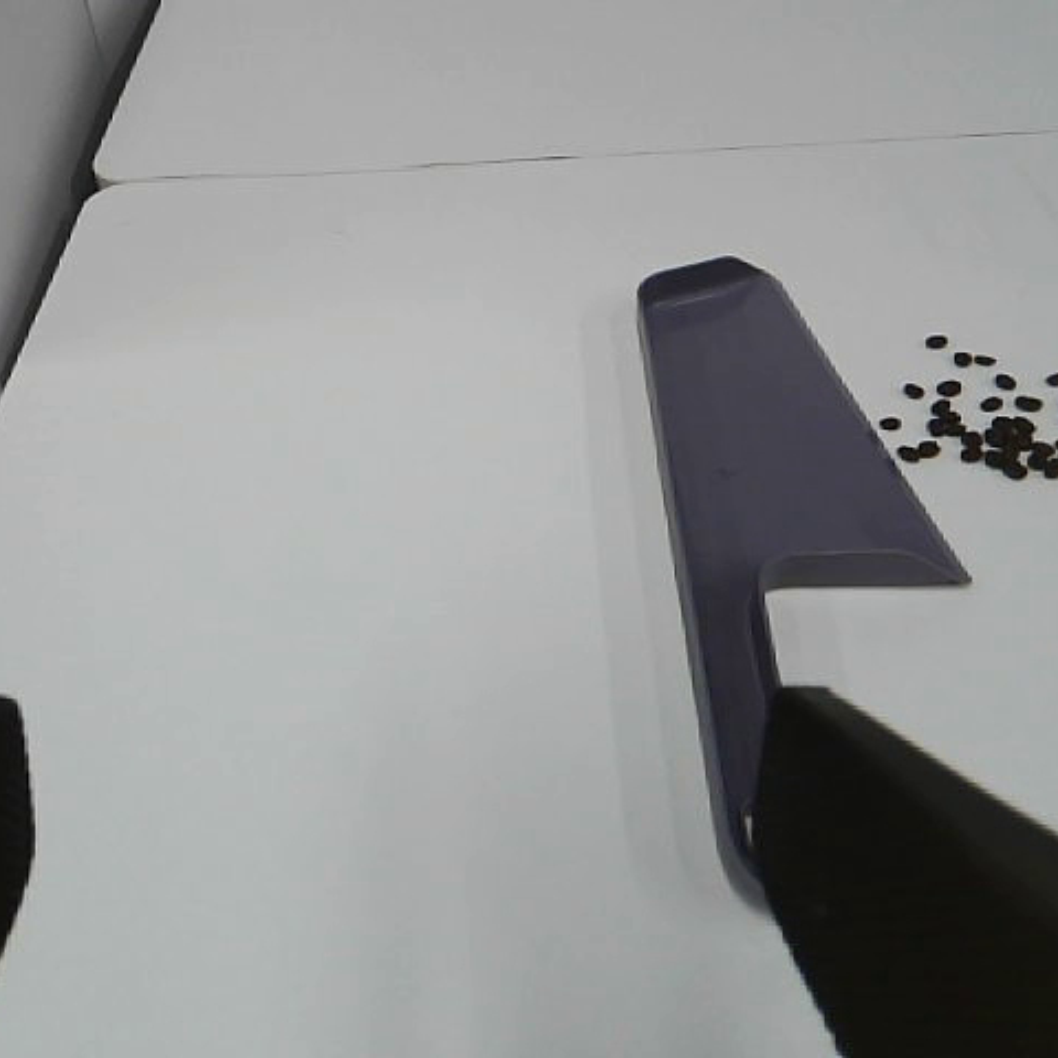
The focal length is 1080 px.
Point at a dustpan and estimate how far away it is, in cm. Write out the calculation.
Location: (770, 472)
Edges: (680, 590), (950, 548)
Apparent size = √((950 - 680)² + (590 - 548)²) = 273 px
Actual size ≈ 11.6 cm
Distance = focal length · actual size / apparent size = 1080 · 11.6 / 273 = 45.9 cm
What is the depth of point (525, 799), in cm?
39.1
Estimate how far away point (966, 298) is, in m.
0.568
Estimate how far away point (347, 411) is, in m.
0.544
